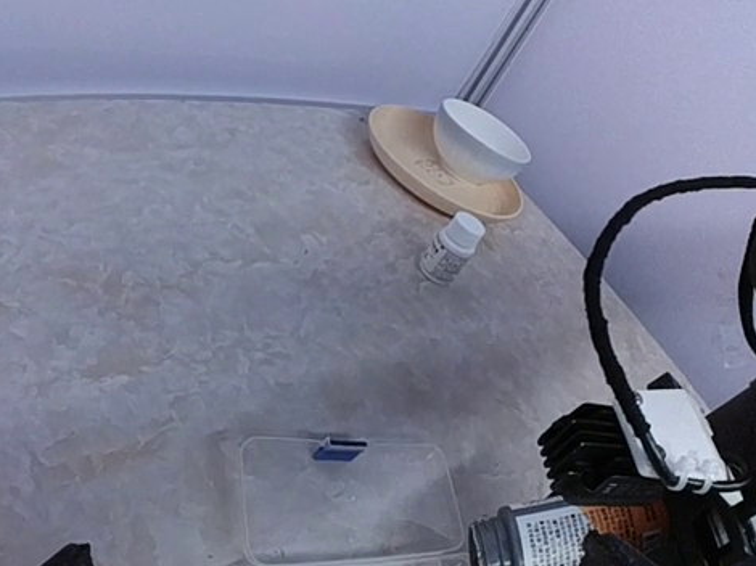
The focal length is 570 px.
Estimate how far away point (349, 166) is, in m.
0.56
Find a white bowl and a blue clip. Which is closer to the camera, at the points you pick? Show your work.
White bowl: pixel (476, 143), depth ≈ 57.4 cm
Blue clip: pixel (336, 449), depth ≈ 30.8 cm
Compare the depths: 30.8 < 57.4
Answer: blue clip
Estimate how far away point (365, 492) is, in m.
0.31
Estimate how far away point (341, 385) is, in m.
0.36
